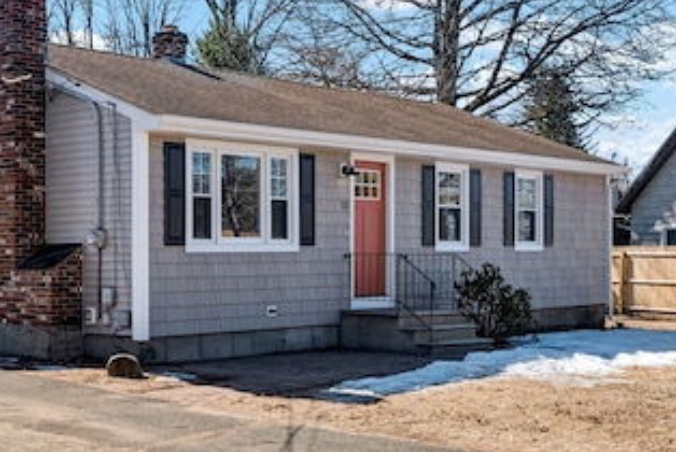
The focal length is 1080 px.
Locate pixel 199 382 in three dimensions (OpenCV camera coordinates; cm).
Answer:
(-149, 168, 1154)

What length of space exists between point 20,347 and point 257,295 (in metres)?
3.09

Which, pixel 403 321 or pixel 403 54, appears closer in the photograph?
pixel 403 321

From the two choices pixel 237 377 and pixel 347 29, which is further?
pixel 347 29

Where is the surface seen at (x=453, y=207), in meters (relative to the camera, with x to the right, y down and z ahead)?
(1.77, -0.29, 17.25)

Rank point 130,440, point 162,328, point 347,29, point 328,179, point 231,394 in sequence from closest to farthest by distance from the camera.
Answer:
point 130,440, point 231,394, point 162,328, point 328,179, point 347,29

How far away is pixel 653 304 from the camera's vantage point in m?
23.3

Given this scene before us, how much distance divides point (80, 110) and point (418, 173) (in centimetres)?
559

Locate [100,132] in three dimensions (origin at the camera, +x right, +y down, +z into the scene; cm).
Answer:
(-291, -115, 1300)

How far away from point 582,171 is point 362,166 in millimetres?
5798

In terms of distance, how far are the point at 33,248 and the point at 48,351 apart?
4.83ft

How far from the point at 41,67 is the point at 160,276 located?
10.5 ft

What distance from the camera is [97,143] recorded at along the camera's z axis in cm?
1304

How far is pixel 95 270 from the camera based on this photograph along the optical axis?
1306 cm

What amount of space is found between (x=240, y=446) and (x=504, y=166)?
437 inches

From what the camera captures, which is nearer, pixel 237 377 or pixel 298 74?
pixel 237 377

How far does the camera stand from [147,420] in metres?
8.89

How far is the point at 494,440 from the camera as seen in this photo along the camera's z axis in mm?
8533

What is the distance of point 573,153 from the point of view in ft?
66.2

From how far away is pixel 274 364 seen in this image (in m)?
13.1

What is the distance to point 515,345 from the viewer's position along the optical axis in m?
15.8

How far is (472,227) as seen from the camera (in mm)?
17520

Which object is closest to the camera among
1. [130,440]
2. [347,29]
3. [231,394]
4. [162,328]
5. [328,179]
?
[130,440]
